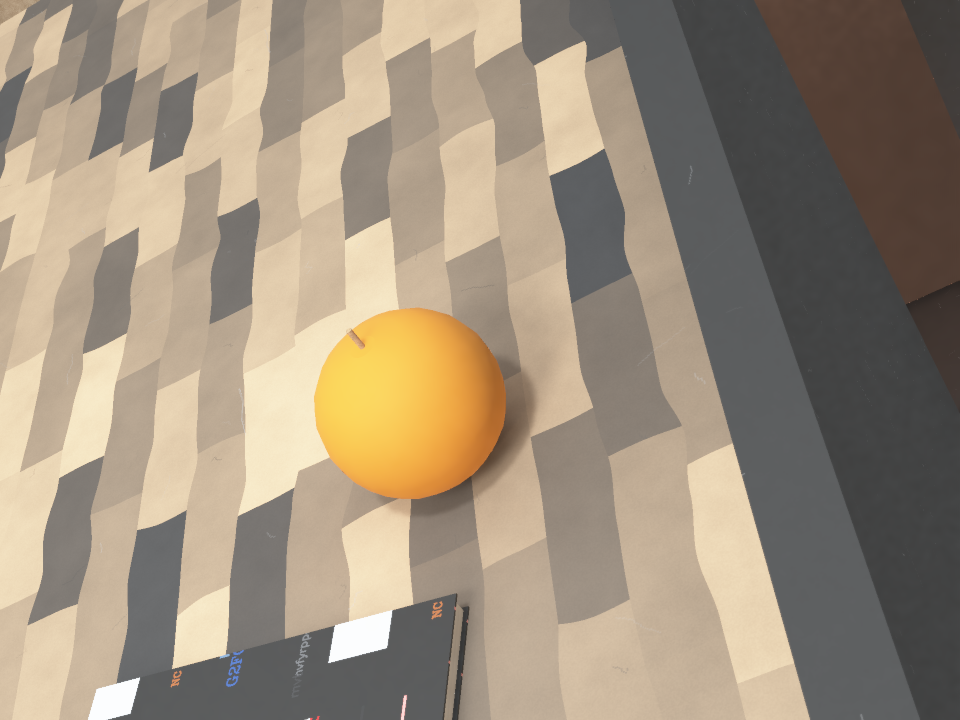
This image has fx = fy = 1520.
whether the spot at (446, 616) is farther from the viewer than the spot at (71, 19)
nope
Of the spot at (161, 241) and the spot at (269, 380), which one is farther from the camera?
spot at (161, 241)
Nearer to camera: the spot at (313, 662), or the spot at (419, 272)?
spot at (313, 662)
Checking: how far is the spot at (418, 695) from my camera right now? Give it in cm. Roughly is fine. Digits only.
55
